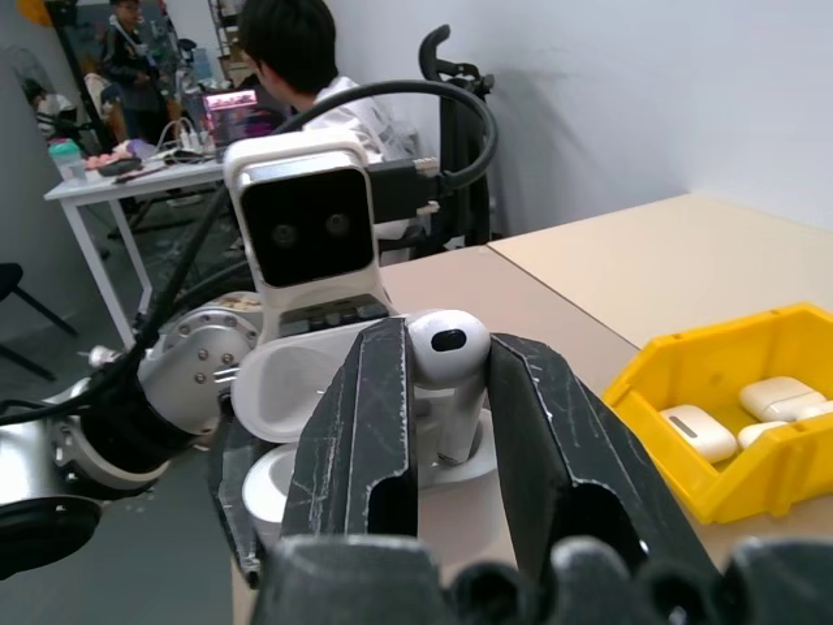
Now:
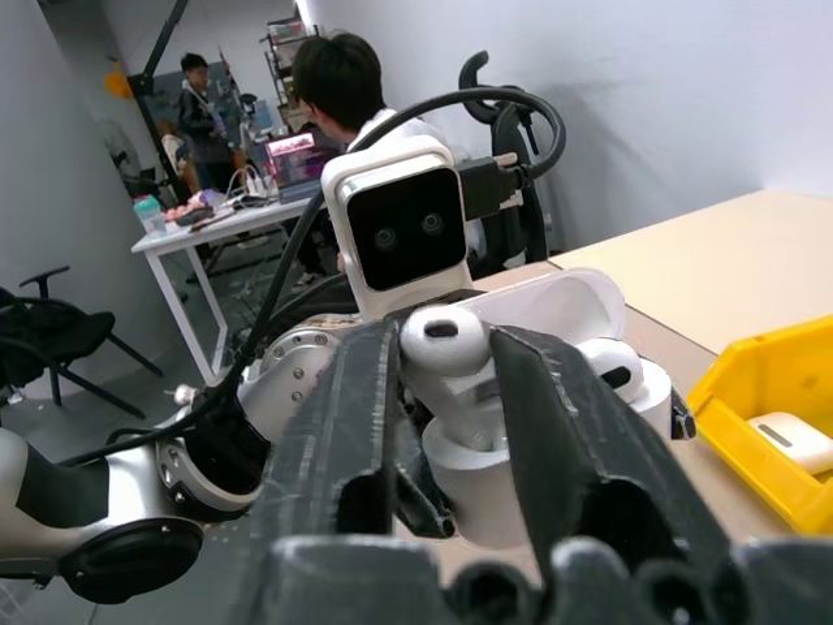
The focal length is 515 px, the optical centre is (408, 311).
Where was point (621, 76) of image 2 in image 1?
[570, 67]
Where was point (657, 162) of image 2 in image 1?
[597, 156]
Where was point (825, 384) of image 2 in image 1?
[729, 381]
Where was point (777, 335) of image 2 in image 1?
[693, 333]
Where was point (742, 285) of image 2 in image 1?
[664, 283]
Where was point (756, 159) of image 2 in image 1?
[686, 163]
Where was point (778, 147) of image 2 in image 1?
[706, 154]
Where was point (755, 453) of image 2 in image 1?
[664, 443]
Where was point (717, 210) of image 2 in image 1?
[648, 209]
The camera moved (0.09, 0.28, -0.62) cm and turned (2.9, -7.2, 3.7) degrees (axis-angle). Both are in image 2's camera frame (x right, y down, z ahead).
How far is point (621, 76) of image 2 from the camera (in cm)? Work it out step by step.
Same point in image 1: (570, 67)
Lens distortion: small
Without the rotation = (570, 67) rotated by (-2.9, 7.2, -3.7) degrees = (624, 76)
Shift in x = 624 - 621 = 3 px, too small to triangulate
Estimated depth ≈ 106.2 cm
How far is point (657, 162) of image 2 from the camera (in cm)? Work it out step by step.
Same point in image 1: (597, 156)
Lens distortion: small
Without the rotation = (597, 156) rotated by (-2.9, 7.2, -3.7) degrees = (661, 162)
Shift in x = 661 - 657 = 4 px, too small to triangulate
Estimated depth ≈ 104.7 cm
